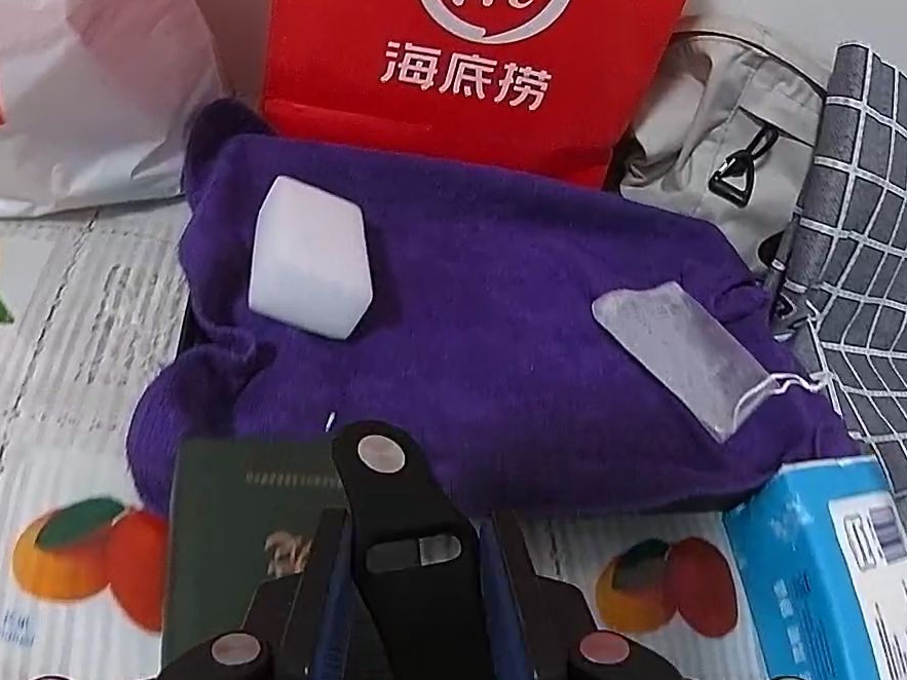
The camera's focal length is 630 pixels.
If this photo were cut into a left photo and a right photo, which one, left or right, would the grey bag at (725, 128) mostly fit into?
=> right
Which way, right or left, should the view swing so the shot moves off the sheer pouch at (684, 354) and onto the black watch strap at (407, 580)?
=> left
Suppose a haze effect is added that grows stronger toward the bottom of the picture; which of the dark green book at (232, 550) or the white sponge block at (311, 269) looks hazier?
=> the dark green book
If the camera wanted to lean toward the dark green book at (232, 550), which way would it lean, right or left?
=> left
